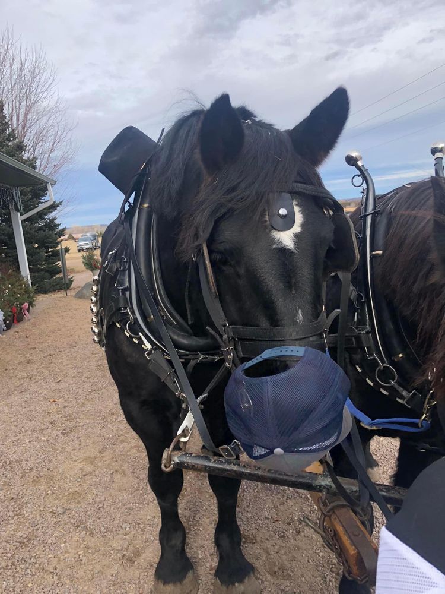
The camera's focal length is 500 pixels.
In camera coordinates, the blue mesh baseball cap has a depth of 29.5 inches.
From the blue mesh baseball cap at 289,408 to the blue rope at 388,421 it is 14.8 inches.
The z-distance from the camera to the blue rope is 40.4 inches.
